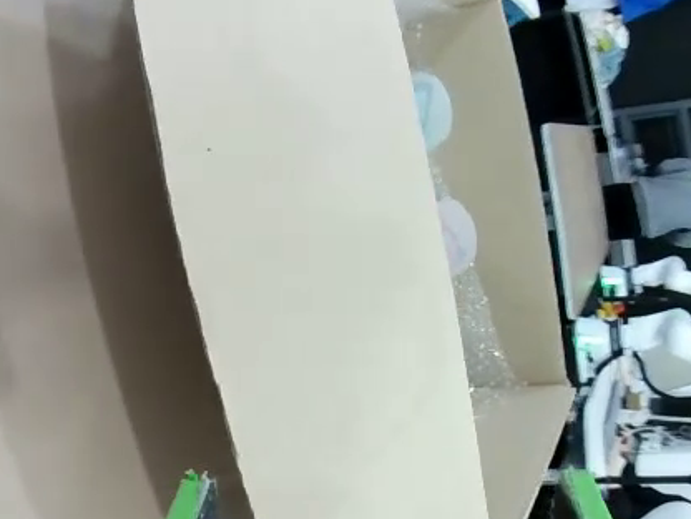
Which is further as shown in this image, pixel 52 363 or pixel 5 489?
pixel 52 363

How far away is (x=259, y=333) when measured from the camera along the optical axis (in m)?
0.207

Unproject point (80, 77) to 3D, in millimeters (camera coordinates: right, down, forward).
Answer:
(-110, -78, 229)

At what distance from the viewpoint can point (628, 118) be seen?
4.222m

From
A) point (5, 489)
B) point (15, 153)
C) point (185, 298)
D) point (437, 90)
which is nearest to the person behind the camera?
point (5, 489)

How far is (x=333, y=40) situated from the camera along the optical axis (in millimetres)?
241

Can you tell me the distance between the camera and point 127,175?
24.6 centimetres

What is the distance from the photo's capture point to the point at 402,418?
25.2cm

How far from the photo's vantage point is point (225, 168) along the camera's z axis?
20.2 centimetres

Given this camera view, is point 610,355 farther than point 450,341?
Yes

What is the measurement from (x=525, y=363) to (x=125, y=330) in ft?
1.296

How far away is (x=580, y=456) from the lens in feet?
6.429

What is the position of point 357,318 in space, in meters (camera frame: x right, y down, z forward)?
(0.005, 0.023, 0.238)

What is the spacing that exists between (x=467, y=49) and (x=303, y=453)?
401 millimetres

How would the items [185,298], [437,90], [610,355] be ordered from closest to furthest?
[185,298] < [437,90] < [610,355]

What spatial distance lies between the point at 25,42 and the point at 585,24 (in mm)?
4432

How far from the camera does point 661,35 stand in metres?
3.877

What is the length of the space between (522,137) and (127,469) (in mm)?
410

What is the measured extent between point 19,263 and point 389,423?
161 mm

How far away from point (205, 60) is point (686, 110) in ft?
15.376

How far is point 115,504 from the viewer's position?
21.5 centimetres

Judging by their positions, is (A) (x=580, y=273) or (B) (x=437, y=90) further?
(A) (x=580, y=273)

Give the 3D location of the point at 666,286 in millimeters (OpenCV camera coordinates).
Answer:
(1440, 96, 2444)
